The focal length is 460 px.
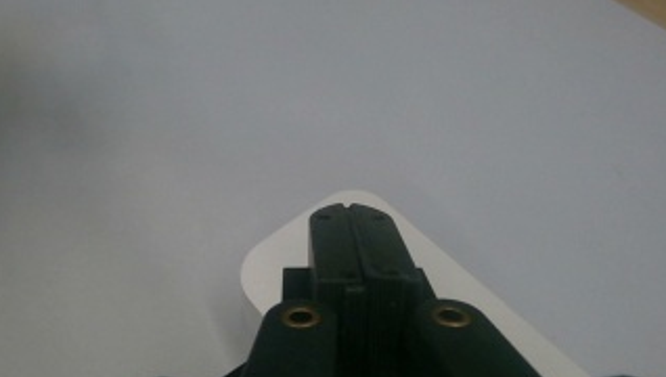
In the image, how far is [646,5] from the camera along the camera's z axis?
393 millimetres

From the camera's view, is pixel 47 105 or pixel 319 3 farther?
pixel 319 3

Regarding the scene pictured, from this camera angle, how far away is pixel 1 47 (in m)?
0.287

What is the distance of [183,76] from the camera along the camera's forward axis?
0.280 m

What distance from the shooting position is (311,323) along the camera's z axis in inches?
2.66

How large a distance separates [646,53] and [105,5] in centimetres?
37.5

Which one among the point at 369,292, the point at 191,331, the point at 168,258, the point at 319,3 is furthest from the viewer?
the point at 319,3

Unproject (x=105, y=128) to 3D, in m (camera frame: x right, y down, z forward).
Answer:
(-0.127, -0.033, 0.246)

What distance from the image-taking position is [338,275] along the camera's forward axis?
2.99 inches

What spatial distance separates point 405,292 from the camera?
74mm

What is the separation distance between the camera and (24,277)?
0.185m

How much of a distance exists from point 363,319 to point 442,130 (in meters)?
0.204

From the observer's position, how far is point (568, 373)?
0.146 metres

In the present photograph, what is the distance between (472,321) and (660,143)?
0.258 metres

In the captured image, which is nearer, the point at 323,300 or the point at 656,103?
the point at 323,300

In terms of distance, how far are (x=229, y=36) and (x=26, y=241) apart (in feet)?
0.604

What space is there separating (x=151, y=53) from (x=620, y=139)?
285mm

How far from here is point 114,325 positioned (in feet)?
0.575

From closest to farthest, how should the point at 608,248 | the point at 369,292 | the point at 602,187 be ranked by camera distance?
the point at 369,292, the point at 608,248, the point at 602,187

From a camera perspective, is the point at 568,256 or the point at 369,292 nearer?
the point at 369,292

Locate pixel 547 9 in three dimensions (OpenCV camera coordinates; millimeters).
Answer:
(156, -130, 352)

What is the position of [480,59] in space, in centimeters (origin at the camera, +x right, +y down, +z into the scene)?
(9.5, -8.3, 30.8)

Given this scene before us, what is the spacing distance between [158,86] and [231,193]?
9.8 centimetres
